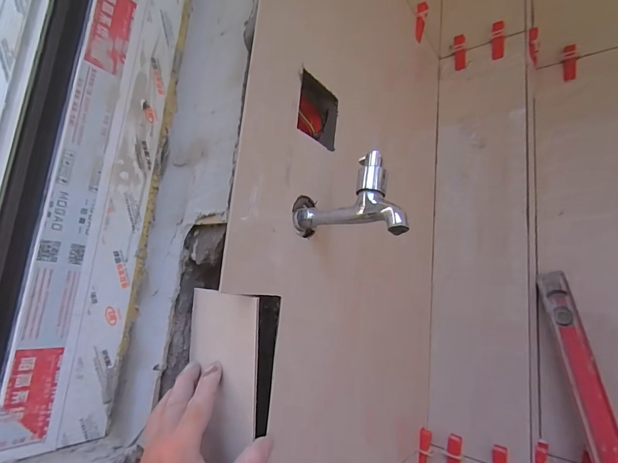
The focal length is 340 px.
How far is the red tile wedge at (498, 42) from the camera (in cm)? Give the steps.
Edges: (497, 21), (497, 59)
Actual size ≈ 7.7 cm
Size in pixels = 59 - 21 = 38 px
Depth = focal length × actual size / size in pixels = 340 × 7.7 / 38 = 68.9 cm
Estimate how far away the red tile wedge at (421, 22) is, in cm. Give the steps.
Edges: (422, 1), (420, 42)
Actual size ≈ 8.1 cm
Size in pixels = √((422 - 420)² + (42 - 1)²) = 41 px
Depth = focal length × actual size / size in pixels = 340 × 8.1 / 41 = 67.2 cm
